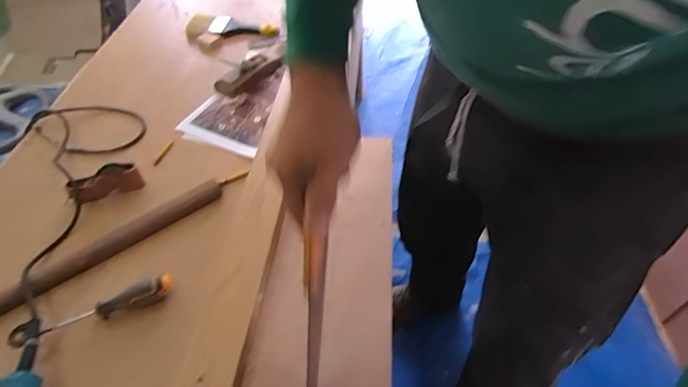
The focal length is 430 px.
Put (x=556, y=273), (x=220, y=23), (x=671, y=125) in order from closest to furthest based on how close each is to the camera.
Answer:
1. (x=671, y=125)
2. (x=556, y=273)
3. (x=220, y=23)

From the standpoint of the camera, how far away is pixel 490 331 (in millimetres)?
558

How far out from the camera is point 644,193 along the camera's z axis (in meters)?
0.446

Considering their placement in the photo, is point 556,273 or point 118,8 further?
point 118,8

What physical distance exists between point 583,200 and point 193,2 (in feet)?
3.639

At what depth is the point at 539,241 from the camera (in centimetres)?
52.3

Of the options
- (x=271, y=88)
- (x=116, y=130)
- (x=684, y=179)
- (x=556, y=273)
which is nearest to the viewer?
(x=684, y=179)

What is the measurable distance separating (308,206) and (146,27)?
0.964 m

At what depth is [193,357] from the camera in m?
0.499

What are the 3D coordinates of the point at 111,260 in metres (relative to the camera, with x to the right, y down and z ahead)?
(-0.343, 0.098, 0.623)

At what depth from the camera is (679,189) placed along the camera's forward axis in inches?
16.83

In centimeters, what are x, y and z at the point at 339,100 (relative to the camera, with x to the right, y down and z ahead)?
(-0.4, -8.3, 38.1)

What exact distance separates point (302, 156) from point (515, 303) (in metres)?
0.344

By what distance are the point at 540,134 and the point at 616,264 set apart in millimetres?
173

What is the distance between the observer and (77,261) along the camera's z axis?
1.990ft

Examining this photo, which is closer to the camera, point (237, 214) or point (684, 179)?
point (684, 179)

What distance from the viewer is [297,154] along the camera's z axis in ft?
1.228

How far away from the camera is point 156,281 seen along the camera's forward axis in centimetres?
56.7

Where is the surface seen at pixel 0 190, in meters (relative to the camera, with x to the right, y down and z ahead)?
(-0.580, -0.005, 0.715)

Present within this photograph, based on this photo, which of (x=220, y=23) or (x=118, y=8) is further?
(x=118, y=8)

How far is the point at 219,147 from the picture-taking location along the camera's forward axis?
0.773 m

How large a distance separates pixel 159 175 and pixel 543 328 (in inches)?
24.73

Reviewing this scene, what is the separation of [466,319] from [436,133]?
0.681m
